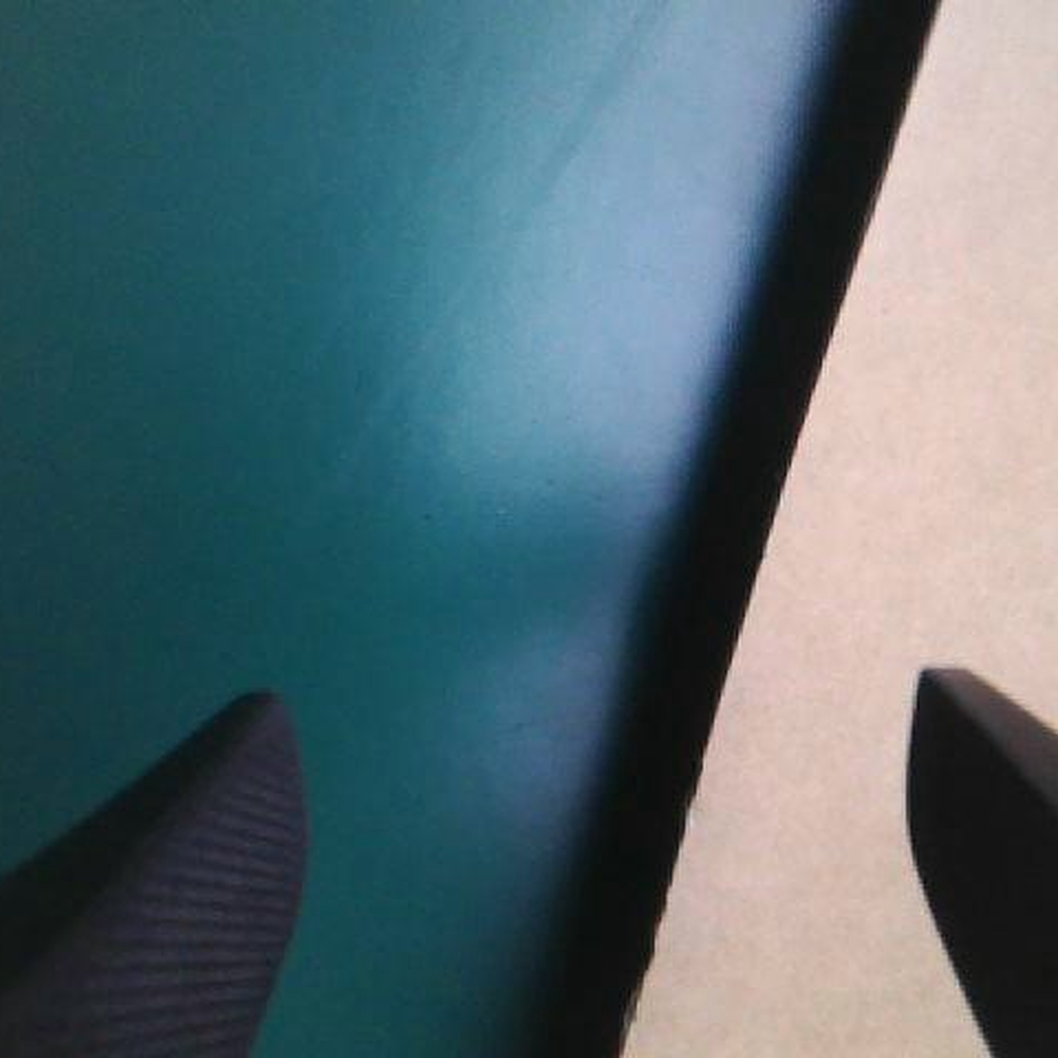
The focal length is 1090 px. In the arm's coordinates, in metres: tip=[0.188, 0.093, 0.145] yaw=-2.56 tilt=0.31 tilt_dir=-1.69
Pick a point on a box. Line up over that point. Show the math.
Box: at (1045, 441)
Going straight down, the gripper lands at: (512, 596)
Offset right in the image ≈ 0.105 m
Offset up in the image ≈ 0.023 m
Image right, in the arm's axes = (cos(yaw), sin(yaw)) = (cos(-2.56), sin(-2.56)) = (-0.836, -0.549)
Image up, in the arm's axes = (-sin(yaw), cos(yaw)) = (0.549, -0.836)
Move = offset right × image right + offset up × image up = 0.105 × (-0.836, -0.549) + 0.023 × (0.549, -0.836) = (-0.075, -0.077) m
Target = tip + move = (0.188, 0.093) + (-0.075, -0.077) = (0.113, 0.016) m
Distance to move = √((-0.075)² + (-0.077)²) = 0.107 m
Already lined up (within 0.02 m)? 0.107 ≥ 0.02, so no
